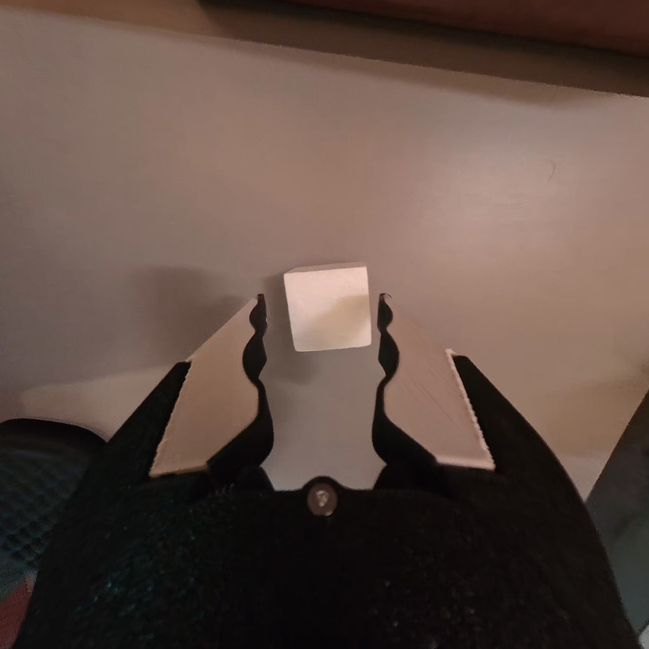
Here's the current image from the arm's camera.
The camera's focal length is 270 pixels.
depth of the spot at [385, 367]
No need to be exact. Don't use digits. Eleven centimetres
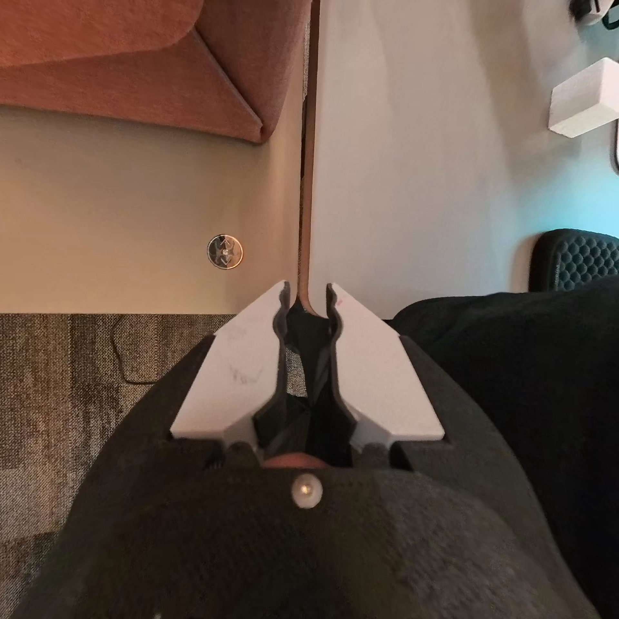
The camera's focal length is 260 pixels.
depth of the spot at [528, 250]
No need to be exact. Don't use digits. Thirty-four centimetres
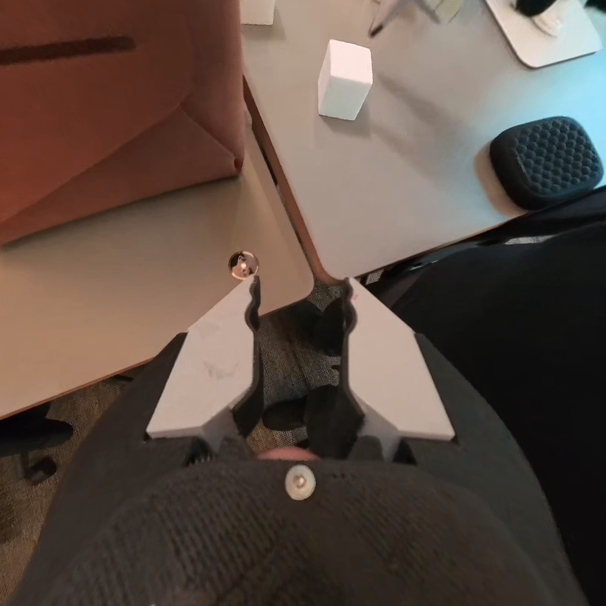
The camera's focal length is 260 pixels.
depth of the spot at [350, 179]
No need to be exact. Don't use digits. Thirty-two centimetres
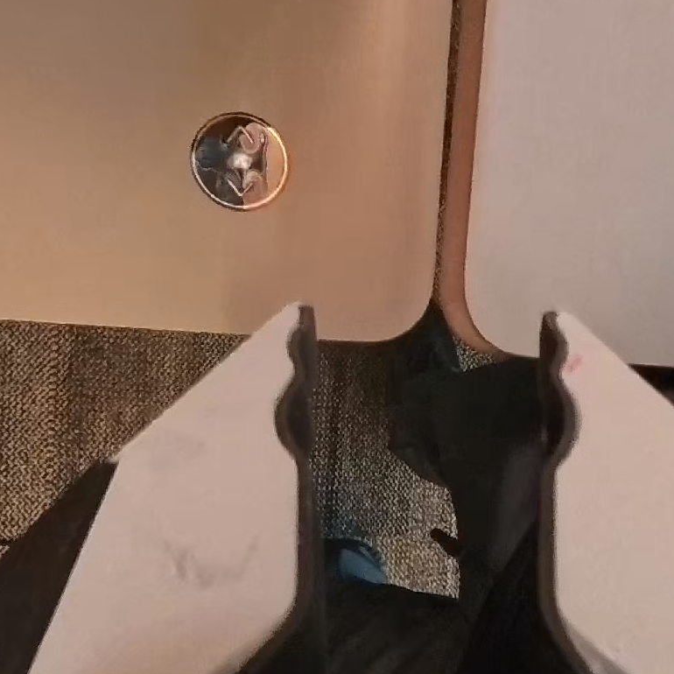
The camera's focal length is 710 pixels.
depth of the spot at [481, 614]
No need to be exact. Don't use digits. Twenty-five centimetres
